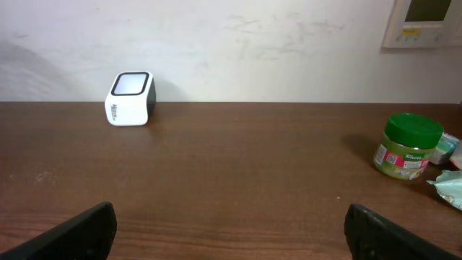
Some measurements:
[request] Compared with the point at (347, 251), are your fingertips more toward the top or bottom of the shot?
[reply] top
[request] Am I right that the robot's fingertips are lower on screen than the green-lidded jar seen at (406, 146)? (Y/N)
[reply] Y
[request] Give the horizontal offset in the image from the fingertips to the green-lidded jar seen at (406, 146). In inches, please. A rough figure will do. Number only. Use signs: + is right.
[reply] 10
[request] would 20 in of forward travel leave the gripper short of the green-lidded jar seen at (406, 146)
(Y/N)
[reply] N
